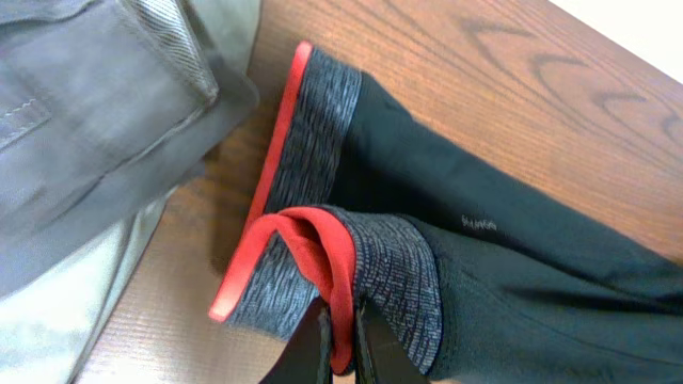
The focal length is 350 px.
The offset in depth of pixel (440, 77) relative to pixel (255, 136) is 7.7 cm.
From the lens, pixel (169, 243) is about 20.6 cm away.
Along the viewing axis, pixel (534, 235) lies beyond pixel (336, 313) by 22.7 cm.
Pixel (233, 171) is at a depth of 22.8 cm.
